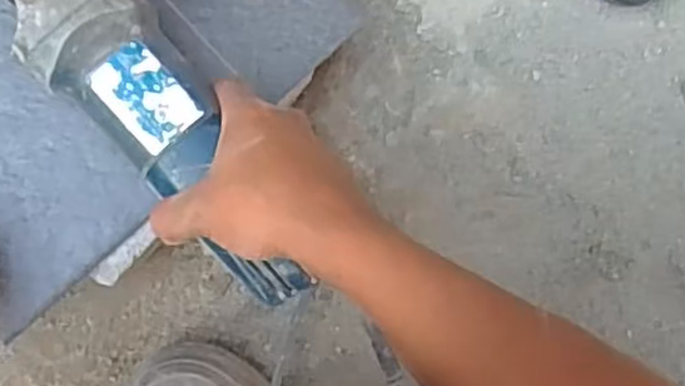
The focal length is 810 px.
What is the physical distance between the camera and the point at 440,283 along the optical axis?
1.209 feet

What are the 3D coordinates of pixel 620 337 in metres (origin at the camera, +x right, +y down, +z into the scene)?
(0.222, 0.116, 0.641)

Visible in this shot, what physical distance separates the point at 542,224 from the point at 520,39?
0.146 meters

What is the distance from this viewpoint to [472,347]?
0.351m

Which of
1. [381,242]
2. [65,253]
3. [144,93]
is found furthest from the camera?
[65,253]

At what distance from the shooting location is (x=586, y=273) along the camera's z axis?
2.083ft

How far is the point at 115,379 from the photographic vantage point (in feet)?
1.969

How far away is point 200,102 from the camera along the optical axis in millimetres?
455

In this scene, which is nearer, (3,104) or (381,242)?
(381,242)

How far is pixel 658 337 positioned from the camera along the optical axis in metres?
0.644

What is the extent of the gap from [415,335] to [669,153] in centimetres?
37.5

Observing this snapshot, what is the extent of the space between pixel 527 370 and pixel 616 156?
1.154ft

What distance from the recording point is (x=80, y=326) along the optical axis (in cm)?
59.6

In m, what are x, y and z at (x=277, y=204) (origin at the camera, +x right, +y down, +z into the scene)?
(-0.032, 0.006, 0.399)

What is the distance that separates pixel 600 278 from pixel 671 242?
6.7 centimetres

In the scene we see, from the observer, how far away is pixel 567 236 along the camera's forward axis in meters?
0.631

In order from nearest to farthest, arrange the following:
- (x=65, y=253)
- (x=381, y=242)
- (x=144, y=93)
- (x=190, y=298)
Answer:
(x=381, y=242)
(x=144, y=93)
(x=65, y=253)
(x=190, y=298)

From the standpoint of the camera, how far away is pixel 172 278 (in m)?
0.612

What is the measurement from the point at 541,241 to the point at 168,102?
0.320 meters

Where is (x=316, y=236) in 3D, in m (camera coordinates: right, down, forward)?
(-0.012, 0.021, 0.390)

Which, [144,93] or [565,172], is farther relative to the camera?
[565,172]

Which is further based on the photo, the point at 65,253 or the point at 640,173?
the point at 640,173

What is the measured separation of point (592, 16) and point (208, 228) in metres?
0.372
